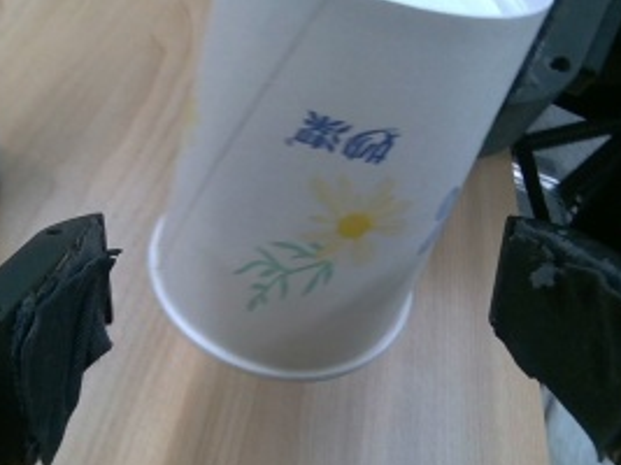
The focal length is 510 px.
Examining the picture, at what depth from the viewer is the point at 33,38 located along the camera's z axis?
28.0 centimetres

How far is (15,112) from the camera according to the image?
244 mm

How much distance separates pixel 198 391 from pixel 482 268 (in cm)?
17.5

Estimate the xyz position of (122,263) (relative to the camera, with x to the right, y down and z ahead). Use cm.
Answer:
(-8.4, 1.4, 21.6)

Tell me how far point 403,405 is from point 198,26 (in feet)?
0.889

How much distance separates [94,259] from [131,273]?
0.448ft

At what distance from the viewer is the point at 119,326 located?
7.86 inches

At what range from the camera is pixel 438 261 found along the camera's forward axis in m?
0.284

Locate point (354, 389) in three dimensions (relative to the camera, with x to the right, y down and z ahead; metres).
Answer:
(0.018, 0.068, 0.221)

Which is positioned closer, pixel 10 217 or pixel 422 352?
pixel 10 217

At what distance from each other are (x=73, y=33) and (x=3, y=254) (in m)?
0.162

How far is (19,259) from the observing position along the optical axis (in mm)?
75

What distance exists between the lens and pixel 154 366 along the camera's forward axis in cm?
19.6

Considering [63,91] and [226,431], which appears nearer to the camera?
[226,431]

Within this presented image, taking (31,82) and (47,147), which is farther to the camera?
(31,82)

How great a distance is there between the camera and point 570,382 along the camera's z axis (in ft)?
0.268

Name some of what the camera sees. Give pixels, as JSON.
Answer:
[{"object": "cup", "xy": [340, 156]}]

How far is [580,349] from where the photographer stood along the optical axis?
7.9cm
